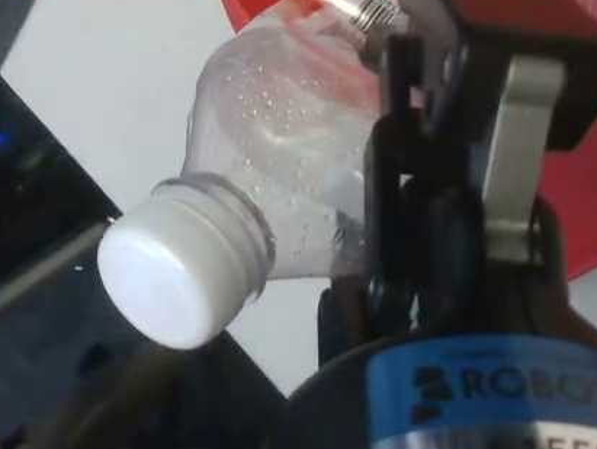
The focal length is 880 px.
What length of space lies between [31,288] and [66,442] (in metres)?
0.288

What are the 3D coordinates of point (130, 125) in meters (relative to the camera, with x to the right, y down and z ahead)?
(-0.112, -0.066, 0.586)

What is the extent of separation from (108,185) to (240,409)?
144.0 cm

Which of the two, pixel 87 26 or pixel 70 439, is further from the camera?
pixel 70 439

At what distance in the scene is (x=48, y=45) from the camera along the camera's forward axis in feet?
1.939

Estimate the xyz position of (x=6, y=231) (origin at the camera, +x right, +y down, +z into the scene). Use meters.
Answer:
(-0.469, 0.012, 1.423)

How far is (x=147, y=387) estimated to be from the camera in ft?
5.805

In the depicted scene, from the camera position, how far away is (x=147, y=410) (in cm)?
177.9

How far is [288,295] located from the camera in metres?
0.584

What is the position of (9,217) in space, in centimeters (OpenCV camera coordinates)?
(-46.3, -1.2, 141.8)

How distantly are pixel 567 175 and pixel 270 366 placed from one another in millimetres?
279

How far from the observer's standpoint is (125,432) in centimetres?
173.2

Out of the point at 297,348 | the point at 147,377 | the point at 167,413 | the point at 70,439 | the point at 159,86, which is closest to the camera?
the point at 159,86

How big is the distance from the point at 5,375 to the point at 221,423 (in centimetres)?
94.3

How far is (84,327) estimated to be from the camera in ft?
7.598

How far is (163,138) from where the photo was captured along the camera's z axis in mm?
575

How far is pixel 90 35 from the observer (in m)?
0.565

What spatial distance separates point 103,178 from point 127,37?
0.119 m

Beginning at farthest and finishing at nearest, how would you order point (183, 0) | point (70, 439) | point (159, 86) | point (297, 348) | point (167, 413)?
point (167, 413) > point (70, 439) > point (297, 348) > point (159, 86) > point (183, 0)

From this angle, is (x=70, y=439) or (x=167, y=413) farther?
(x=167, y=413)

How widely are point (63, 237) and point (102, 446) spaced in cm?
40.4

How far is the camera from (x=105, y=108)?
590mm

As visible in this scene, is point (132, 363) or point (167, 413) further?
point (167, 413)
